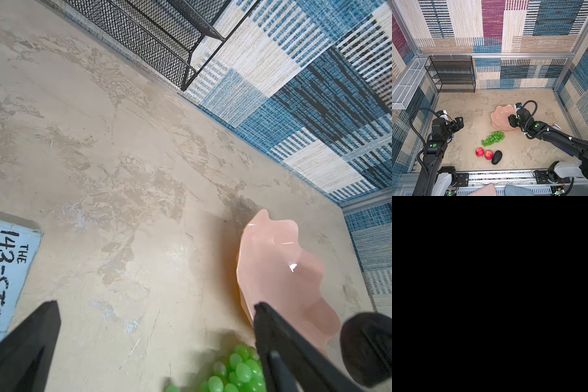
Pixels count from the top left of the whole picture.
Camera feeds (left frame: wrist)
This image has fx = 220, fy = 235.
1. how far away is the spot at pixel (280, 166) from the spot at pixel (355, 168)
A: 22 centimetres B: 10 centimetres
A
2. Let me know the depth of the spot at pixel (62, 207).
A: 26 centimetres B: 17 centimetres C: 7 centimetres D: 11 centimetres
A
3. Which is at less depth: the spot at pixel (390, 14) or the spot at pixel (331, 207)?
A: the spot at pixel (390, 14) B: the spot at pixel (331, 207)
A
4. Who's closer to the camera, the spot at pixel (280, 166) or the spot at pixel (194, 320)?
A: the spot at pixel (280, 166) B: the spot at pixel (194, 320)
B
5. Are the camera and the spot at pixel (355, 168) less than 60 centimetres apart?
A: No B: Yes
A
6. need distance the spot at pixel (331, 207) to the spot at pixel (62, 207)
A: 180 centimetres B: 85 centimetres
B
7. Work out how far the spot at pixel (390, 300) is from the camera's viewpoint.
A: 78 centimetres B: 40 centimetres C: 20 centimetres
A
